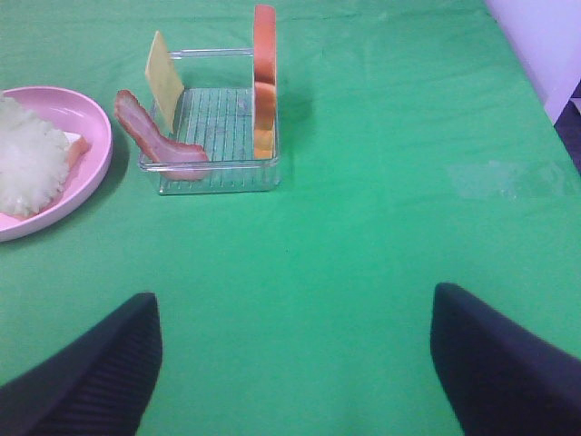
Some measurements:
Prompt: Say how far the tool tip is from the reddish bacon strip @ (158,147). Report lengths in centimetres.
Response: 35.8

